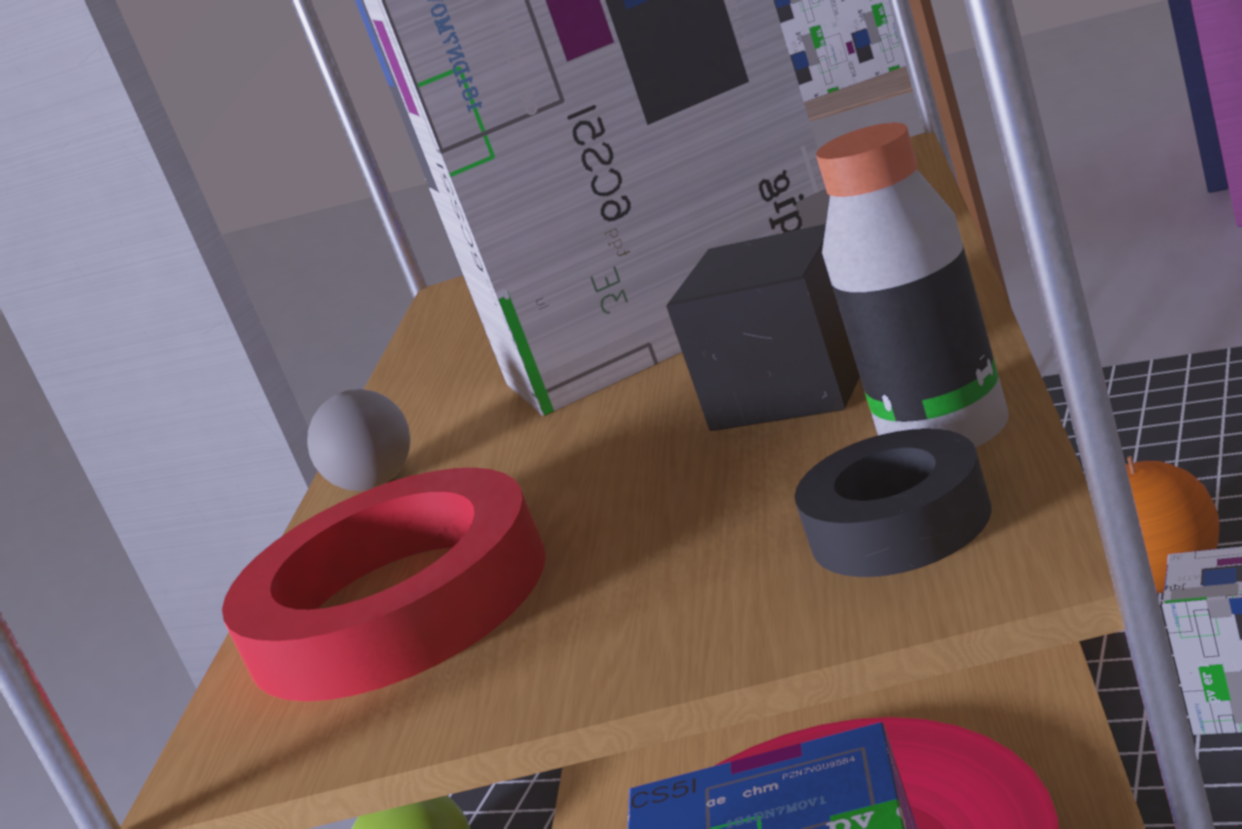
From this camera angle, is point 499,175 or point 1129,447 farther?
point 1129,447

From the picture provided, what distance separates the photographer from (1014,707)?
872mm

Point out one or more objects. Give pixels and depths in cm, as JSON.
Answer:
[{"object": "bottle", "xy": [906, 290], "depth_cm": 51.3}]

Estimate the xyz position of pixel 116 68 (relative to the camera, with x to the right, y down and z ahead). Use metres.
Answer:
(-0.610, -0.419, 1.956)

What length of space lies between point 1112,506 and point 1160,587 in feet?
1.773

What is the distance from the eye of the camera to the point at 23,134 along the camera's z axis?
6.729 feet

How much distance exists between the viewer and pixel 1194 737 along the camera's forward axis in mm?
819

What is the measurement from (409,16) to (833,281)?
21.5cm

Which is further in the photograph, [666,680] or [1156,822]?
[1156,822]

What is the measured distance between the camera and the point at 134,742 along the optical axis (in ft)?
8.649

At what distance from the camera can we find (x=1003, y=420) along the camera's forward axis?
541 millimetres

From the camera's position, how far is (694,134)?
68.3 centimetres

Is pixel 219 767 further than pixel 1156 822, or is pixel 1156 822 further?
pixel 1156 822

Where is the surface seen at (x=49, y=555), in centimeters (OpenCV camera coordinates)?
(-127.1, 31.4, 359.7)

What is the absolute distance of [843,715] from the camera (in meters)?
0.917

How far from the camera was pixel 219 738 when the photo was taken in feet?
1.733

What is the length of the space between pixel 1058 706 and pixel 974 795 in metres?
0.089

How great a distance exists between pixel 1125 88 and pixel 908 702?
3.486 metres
